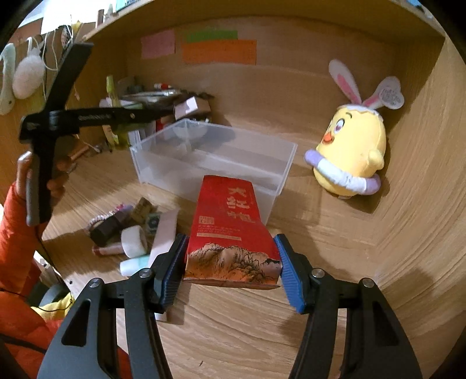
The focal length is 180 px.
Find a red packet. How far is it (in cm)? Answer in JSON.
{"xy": [232, 250], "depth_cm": 9.3}
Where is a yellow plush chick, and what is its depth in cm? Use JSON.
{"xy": [353, 144], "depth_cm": 22.7}
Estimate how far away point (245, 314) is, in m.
0.160
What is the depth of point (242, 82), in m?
0.379
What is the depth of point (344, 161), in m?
0.241
